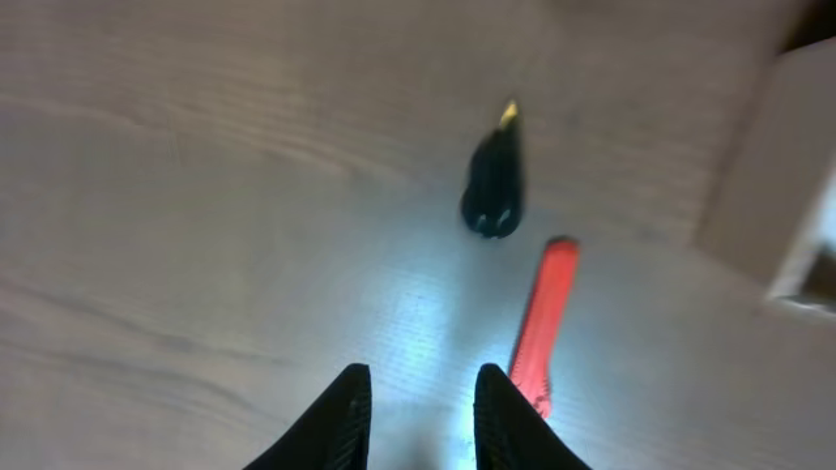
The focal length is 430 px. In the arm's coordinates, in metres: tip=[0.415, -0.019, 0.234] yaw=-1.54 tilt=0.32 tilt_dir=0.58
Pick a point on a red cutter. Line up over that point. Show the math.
Red cutter: pixel (553, 285)
Where the gripper would land: (471, 225)
Offset right in the picture: about 0.063 m
Offset up in the picture: about -0.045 m
Picture right, in the arm's axes = (cos(yaw), sin(yaw)) = (cos(-1.54), sin(-1.54)) = (0.031, -1.000)
Picture up, in the arm's axes = (-sin(yaw), cos(yaw)) = (1.000, 0.031)
Move = offset right * picture right + offset up * picture up = 0.063 * (0.031, -1.000) + (-0.045) * (1.000, 0.031) = (-0.043, -0.064) m
Target = tip + move = (0.415, -0.019) + (-0.043, -0.064) = (0.372, -0.083) m
Length of the move = sqrt((-0.043)^2 + (-0.064)^2) = 0.077 m
Lined up to begin with (within 0.02 m)? 0.077 >= 0.02, so no
